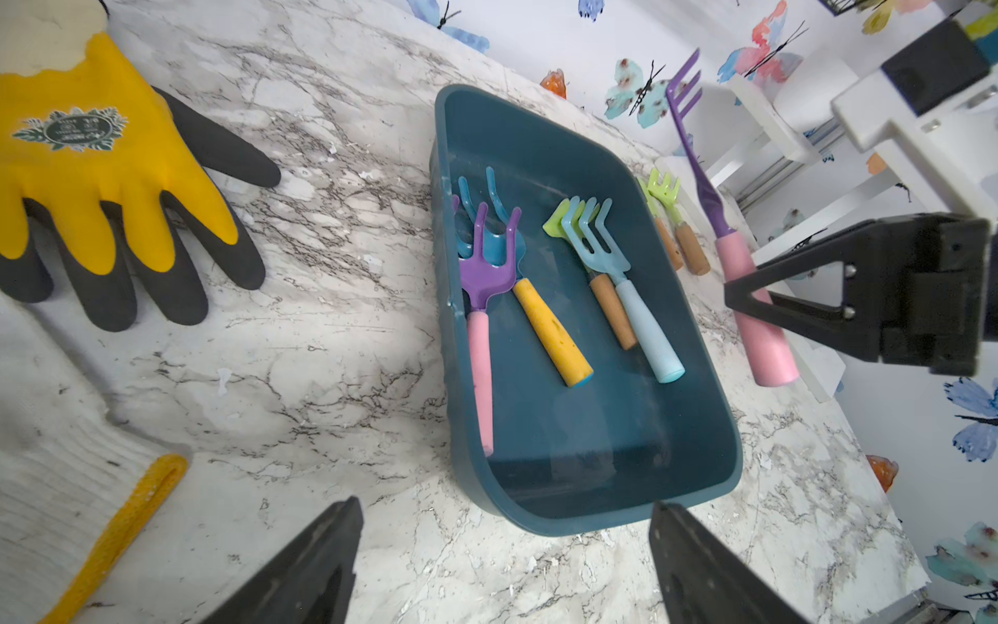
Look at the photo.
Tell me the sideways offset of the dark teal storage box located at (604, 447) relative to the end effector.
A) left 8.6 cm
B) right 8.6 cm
B
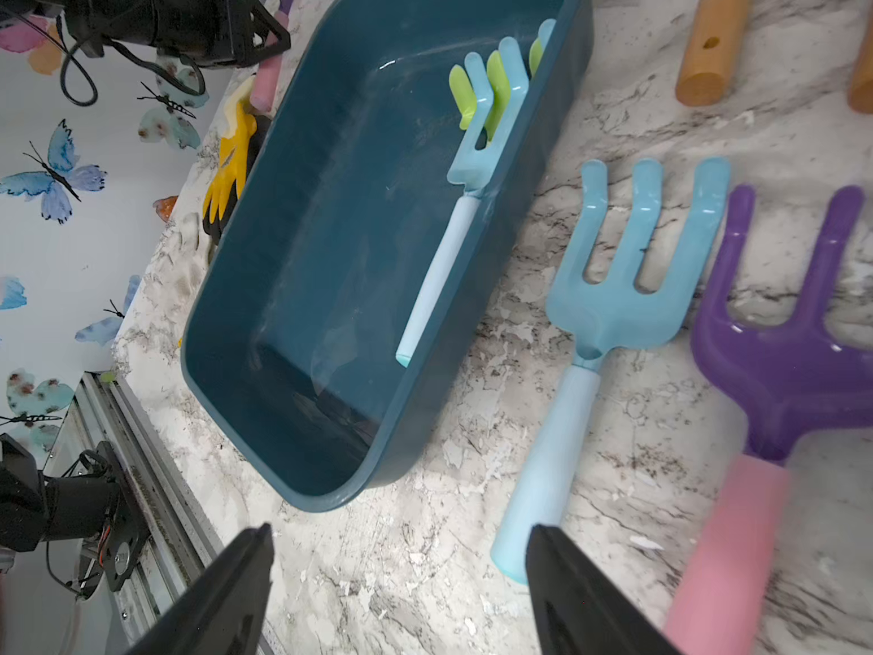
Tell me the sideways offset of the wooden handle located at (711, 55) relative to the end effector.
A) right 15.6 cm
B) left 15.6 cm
A
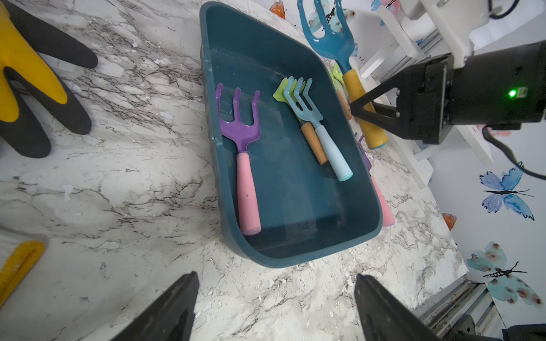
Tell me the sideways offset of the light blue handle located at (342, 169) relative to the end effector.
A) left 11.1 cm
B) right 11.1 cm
B
